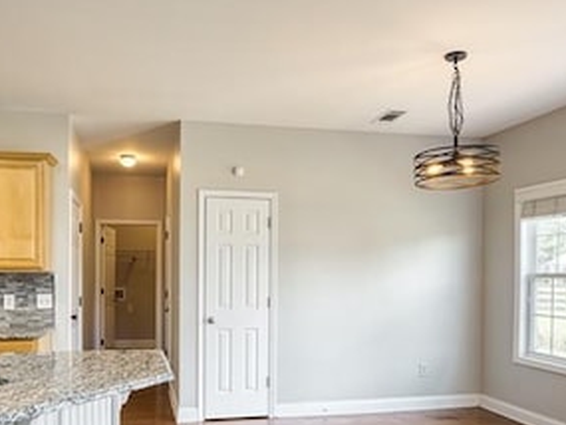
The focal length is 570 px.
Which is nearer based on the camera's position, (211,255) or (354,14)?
(354,14)

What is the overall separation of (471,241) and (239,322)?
242 cm

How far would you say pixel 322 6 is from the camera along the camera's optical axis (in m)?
2.93

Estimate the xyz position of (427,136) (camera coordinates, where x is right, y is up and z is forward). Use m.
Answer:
(1.34, 0.69, 5.61)

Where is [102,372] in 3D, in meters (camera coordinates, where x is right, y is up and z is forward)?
(-0.76, -0.67, 2.25)

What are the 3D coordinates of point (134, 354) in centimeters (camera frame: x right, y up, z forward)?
(-75, -71, 270)

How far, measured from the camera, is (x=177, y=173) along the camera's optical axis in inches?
205

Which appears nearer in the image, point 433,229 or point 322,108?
point 322,108

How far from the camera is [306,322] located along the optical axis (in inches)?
201

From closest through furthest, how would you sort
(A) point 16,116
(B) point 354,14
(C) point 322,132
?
(B) point 354,14 < (A) point 16,116 < (C) point 322,132

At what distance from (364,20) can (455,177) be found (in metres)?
0.99

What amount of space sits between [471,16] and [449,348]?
11.1 feet

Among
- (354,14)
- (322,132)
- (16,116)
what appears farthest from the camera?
(322,132)

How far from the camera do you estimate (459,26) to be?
320 centimetres

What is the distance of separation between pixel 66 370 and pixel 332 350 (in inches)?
127

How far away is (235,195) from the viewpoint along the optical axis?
16.4ft

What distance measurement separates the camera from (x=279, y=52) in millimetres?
3487

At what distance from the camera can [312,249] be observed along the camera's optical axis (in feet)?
17.1

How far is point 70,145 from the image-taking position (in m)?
4.68

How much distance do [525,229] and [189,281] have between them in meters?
2.98

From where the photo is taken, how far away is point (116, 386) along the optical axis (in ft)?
6.59

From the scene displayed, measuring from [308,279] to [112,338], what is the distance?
501 centimetres
